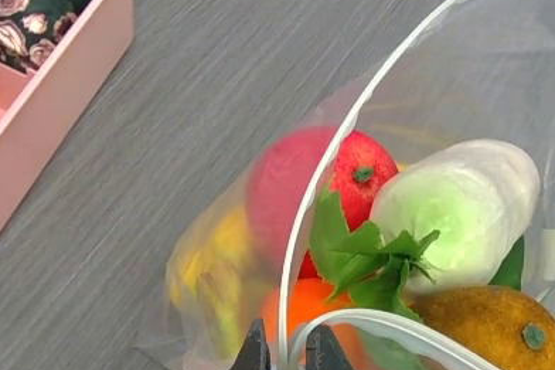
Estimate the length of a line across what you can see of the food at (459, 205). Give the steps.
Physical span ≈ 5.2 cm
Edges: (432, 154), (495, 274)
Span in the image = √((495 - 432)² + (274 - 154)²) = 136 px
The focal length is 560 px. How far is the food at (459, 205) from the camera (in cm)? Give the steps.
Depth = focal length × physical span / span in the image = 560 × 5.2 / 136 = 21.4 cm
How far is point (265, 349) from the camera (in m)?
0.12
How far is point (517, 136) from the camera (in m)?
0.25
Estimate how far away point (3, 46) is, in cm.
30.4
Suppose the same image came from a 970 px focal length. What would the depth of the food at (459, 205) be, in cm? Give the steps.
Depth = focal length × physical span / span in the image = 970 × 5.2 / 136 = 37.1 cm
